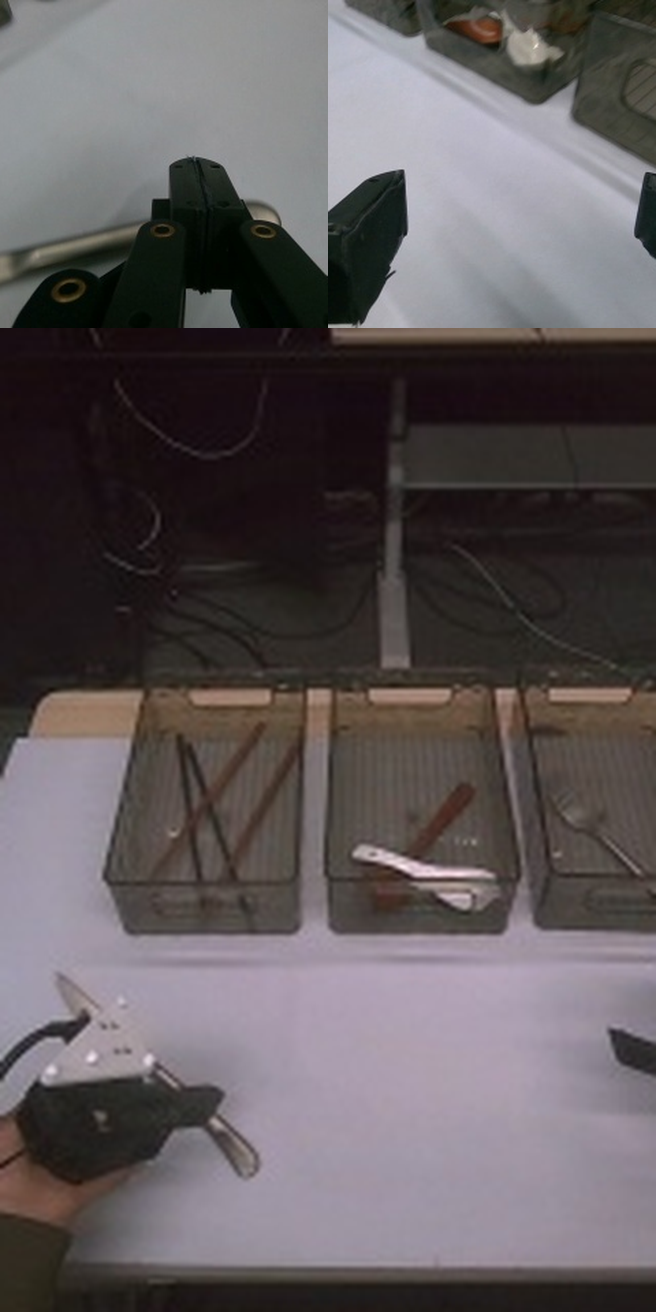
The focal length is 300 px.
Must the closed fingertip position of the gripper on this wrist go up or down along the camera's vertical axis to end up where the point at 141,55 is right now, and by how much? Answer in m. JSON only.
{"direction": "up", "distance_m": 0.078}

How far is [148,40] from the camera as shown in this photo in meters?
0.203

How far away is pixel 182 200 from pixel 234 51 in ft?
0.525

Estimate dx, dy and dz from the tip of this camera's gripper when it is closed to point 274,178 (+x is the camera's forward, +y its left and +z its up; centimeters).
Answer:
(4.2, -4.7, 0.0)

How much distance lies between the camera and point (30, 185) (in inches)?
5.47

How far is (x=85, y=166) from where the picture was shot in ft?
0.484

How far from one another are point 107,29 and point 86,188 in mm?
121

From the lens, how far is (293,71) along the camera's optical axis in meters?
0.203

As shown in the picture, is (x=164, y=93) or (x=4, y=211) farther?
(x=164, y=93)

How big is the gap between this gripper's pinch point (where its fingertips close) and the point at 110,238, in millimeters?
45

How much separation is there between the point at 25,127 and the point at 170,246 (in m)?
0.122

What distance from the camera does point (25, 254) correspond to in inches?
4.77

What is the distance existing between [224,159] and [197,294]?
7.2 centimetres

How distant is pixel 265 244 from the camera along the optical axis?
66 millimetres

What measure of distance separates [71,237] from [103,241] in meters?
0.014

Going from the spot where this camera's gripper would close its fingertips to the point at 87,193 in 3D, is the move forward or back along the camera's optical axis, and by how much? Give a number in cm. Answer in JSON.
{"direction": "forward", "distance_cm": 2.7}

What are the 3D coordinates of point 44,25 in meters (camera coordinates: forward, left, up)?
(0.199, 0.080, 0.093)

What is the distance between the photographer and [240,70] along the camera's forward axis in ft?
0.647

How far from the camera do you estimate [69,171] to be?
5.70 inches

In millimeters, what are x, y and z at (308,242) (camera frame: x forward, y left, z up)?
(139, -68, -37)

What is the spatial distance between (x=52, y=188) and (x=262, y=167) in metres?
0.107

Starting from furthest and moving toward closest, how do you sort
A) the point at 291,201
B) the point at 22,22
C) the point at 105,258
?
1. the point at 22,22
2. the point at 291,201
3. the point at 105,258

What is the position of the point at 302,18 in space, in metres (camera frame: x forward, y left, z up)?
(0.239, -0.113, 0.119)

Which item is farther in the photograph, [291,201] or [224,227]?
[291,201]

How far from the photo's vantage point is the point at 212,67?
195 mm

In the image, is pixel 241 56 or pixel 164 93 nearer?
pixel 164 93

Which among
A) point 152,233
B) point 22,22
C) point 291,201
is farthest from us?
point 22,22
